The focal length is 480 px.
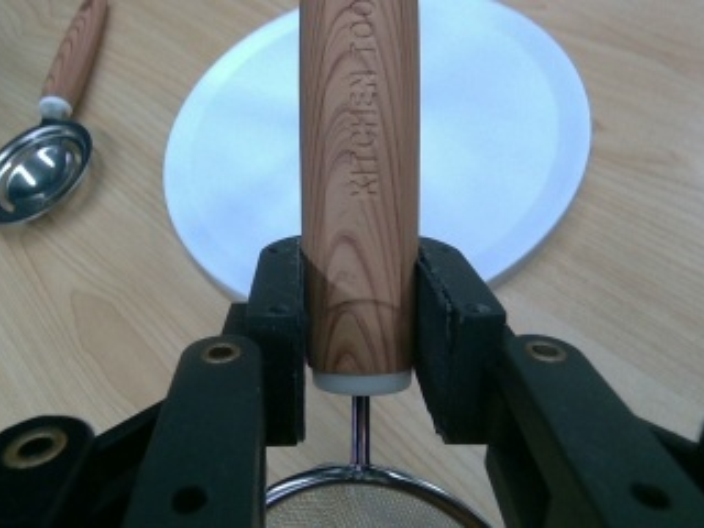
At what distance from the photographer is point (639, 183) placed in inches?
8.30

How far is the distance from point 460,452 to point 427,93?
6.53 inches

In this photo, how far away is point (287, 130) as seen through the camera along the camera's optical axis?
0.801 feet

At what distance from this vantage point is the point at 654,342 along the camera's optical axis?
0.180m

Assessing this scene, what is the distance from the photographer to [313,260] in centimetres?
9.6

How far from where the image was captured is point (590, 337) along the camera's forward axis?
0.604ft

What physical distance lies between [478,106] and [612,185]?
6.9 cm

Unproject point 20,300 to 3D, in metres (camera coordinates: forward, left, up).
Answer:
(0.234, 0.169, -0.019)

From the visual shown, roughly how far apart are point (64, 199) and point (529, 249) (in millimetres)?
243

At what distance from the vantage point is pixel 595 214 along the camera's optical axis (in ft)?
0.679

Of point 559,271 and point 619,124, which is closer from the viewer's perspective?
point 559,271

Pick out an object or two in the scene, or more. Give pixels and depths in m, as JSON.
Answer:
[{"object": "strainer", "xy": [359, 188], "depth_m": 0.093}]

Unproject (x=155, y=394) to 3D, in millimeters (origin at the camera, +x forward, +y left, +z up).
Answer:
(200, 84, -56)

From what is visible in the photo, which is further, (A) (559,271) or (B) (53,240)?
(B) (53,240)

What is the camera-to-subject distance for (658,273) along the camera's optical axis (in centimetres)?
19.1

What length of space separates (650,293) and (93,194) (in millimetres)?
273

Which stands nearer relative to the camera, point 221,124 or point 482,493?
point 482,493

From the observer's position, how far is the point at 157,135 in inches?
10.73
